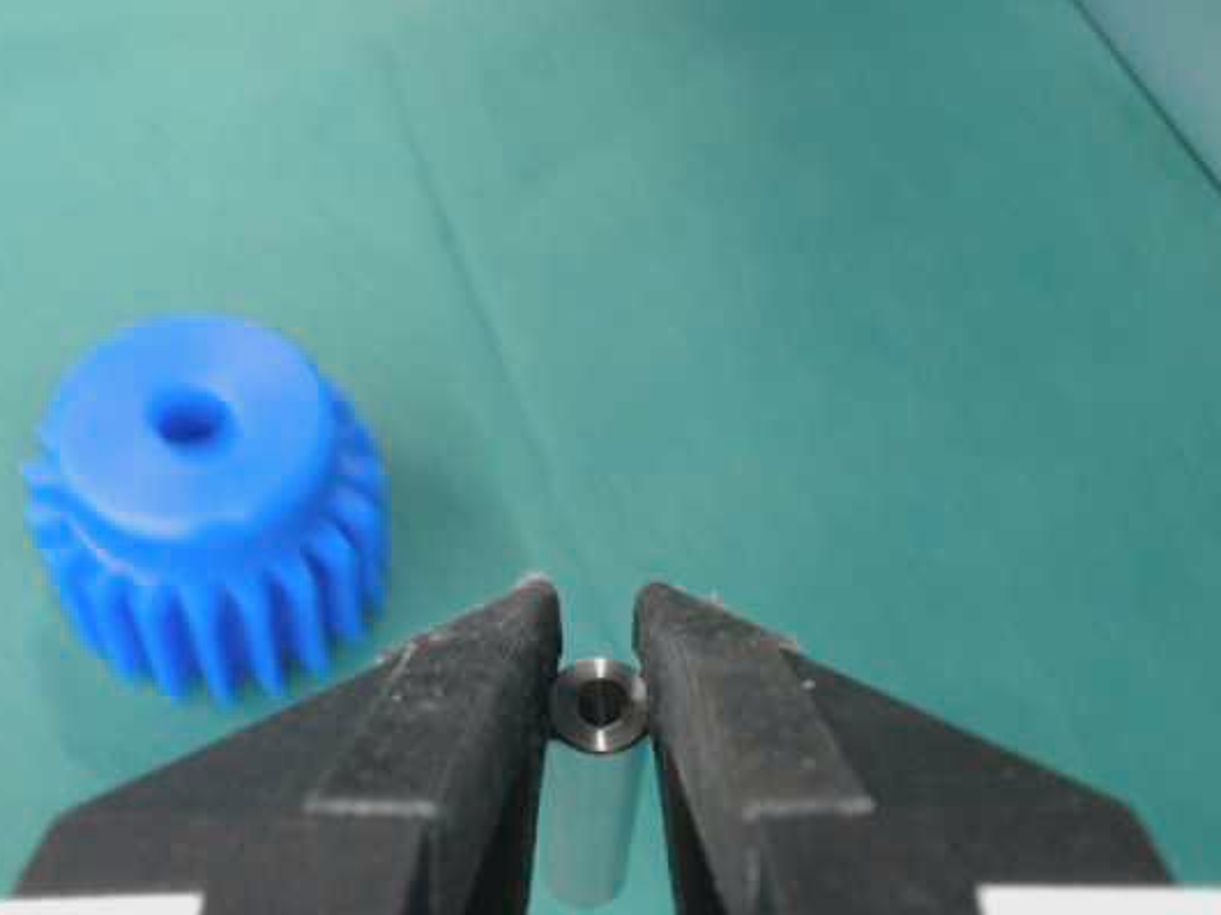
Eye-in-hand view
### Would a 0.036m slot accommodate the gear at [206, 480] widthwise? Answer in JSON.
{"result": false}

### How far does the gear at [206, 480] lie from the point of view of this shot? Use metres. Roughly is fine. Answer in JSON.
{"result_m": 0.26}

